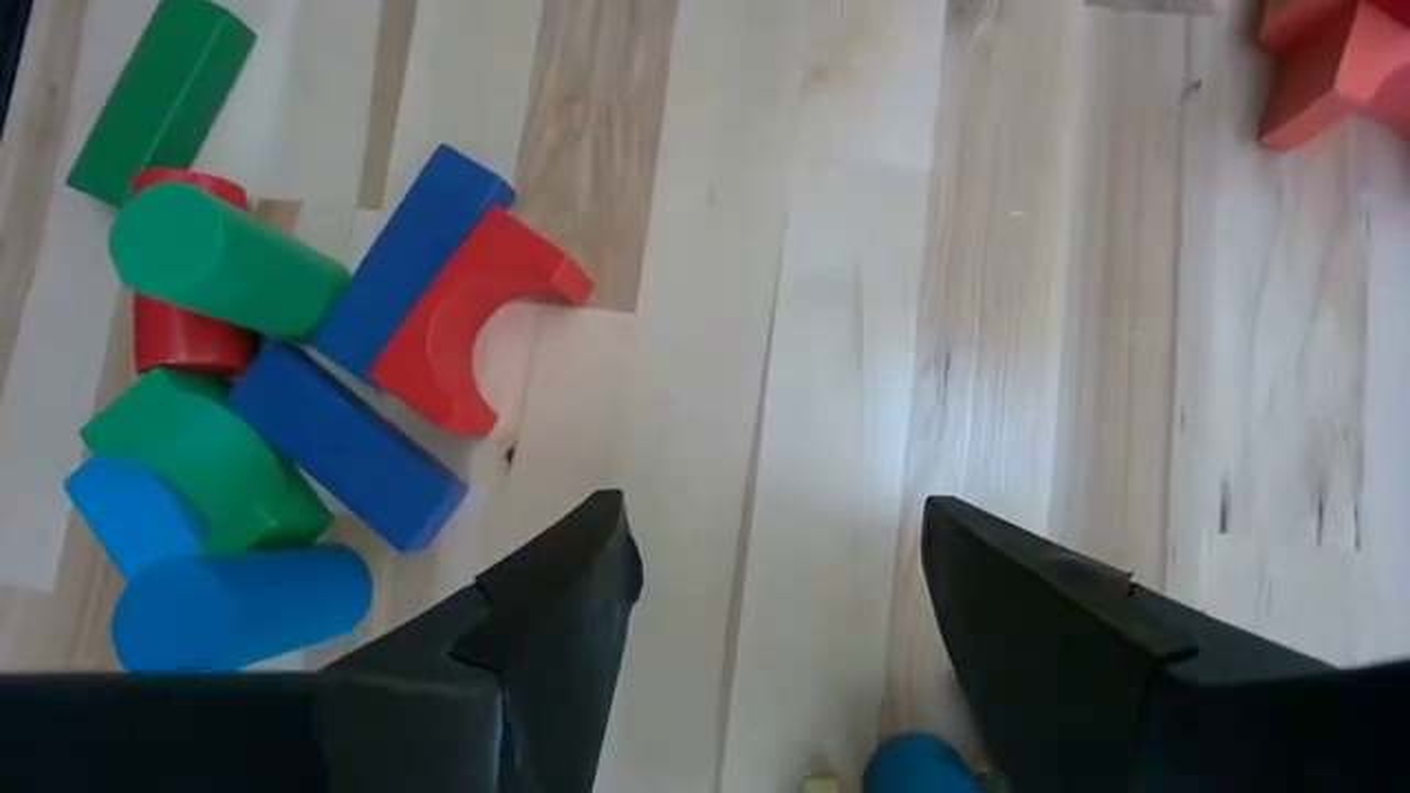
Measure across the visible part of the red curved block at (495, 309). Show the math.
True span ≈ 5.9 cm
Opposite edges: (420, 413), (545, 240)
Span in pixels = √((545 − 420)² + (413 − 240)²) = 213 px
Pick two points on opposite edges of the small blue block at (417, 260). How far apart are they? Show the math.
True span ≈ 7.4 cm
Opposite edges: (345, 369), (481, 166)
Span in pixels = √((481 − 345)² + (369 − 166)²) = 244 px
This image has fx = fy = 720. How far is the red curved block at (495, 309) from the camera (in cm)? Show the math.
Distance = focal length × true span ÷ span in pixels = 720 × 5.9 ÷ 213 = 19.9 cm
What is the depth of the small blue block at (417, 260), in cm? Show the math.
Distance = focal length × true span ÷ span in pixels = 720 × 7.4 ÷ 244 = 21.8 cm
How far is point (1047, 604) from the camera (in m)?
0.074
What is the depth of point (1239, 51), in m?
0.223
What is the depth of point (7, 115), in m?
0.249
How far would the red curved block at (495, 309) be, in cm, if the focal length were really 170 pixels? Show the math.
Distance = focal length × true span ÷ span in pixels = 170 × 5.9 ÷ 213 = 4.7 cm
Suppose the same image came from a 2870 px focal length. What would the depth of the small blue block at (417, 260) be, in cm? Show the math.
Distance = focal length × true span ÷ span in pixels = 2870 × 7.4 ÷ 244 = 87.0 cm
